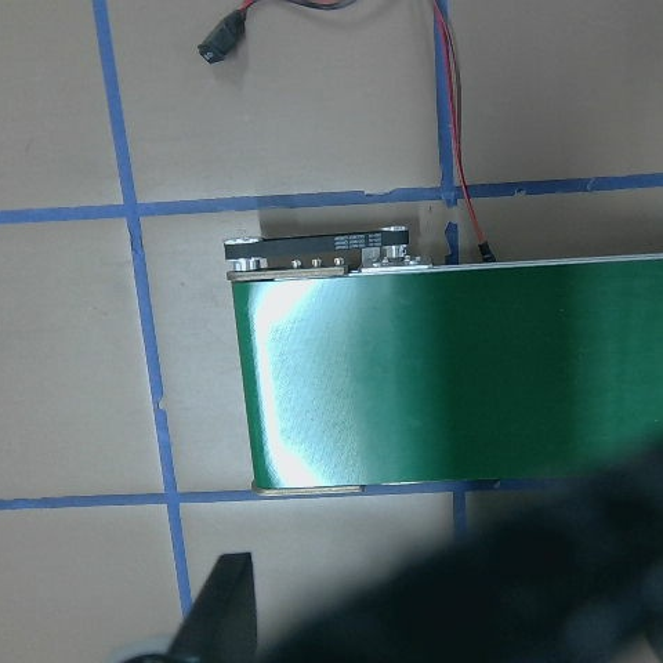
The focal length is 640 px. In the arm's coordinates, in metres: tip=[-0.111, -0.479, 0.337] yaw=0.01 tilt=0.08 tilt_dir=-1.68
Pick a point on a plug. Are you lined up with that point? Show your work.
Plug: at (221, 40)
Going straight down, the gripper lands at: (418, 341)
Gap right in the image ~ -0.131 m
Gap up in the image ~ 0.203 m
Image right, in the arm's axes = (cos(yaw), sin(yaw)) = (cos(0.01), sin(0.01)) = (1.000, 0.010)
Image up, in the arm's axes = (-sin(yaw), cos(yaw)) = (-0.010, 1.000)
Move = gap right * image right + gap up * image up = -0.131 * (1.000, 0.010) + 0.203 * (-0.010, 1.000) = (-0.133, 0.202) m
Goal = tip + move = (-0.111, -0.479) + (-0.133, 0.202) = (-0.244, -0.277) m
Length of the move = sqrt((-0.133)**2 + 0.202**2) = 0.242 m
Lined up (within 0.02 m)? 0.242 >= 0.02, so no
